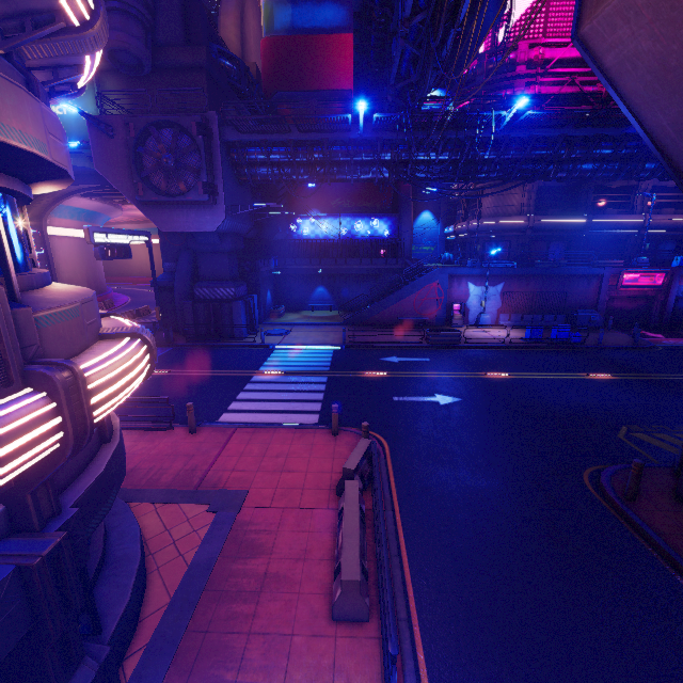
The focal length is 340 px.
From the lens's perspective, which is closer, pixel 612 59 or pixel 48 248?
pixel 612 59

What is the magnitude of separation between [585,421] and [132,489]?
1507 centimetres

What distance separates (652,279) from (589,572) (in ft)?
95.6

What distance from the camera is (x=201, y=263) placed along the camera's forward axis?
2355 centimetres

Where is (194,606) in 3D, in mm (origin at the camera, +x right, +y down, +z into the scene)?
(-2551, 4611, 5938)

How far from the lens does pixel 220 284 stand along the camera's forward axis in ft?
77.8

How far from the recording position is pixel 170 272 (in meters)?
25.9

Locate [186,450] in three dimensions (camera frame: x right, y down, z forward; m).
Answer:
(-4.83, 3.40, 10.62)

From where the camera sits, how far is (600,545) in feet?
24.2

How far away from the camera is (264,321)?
29594mm

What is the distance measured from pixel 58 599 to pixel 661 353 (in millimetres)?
28542

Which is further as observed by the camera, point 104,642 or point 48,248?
point 48,248

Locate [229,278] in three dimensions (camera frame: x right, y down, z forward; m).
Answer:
(-7.78, -4.43, 23.83)

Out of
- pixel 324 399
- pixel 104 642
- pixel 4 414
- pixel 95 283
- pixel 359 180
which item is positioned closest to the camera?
pixel 4 414

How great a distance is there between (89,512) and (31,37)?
5790 mm

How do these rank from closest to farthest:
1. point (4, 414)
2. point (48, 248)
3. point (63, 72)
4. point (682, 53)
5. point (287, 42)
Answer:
point (4, 414)
point (63, 72)
point (682, 53)
point (48, 248)
point (287, 42)

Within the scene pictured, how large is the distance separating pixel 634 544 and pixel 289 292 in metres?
30.9

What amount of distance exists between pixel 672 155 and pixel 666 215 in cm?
3103

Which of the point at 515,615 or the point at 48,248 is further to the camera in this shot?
the point at 48,248

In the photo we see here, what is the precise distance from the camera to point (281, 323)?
28.7 meters

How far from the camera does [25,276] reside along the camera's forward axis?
433 centimetres

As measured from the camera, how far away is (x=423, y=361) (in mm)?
19750

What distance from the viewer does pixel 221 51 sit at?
28625 mm
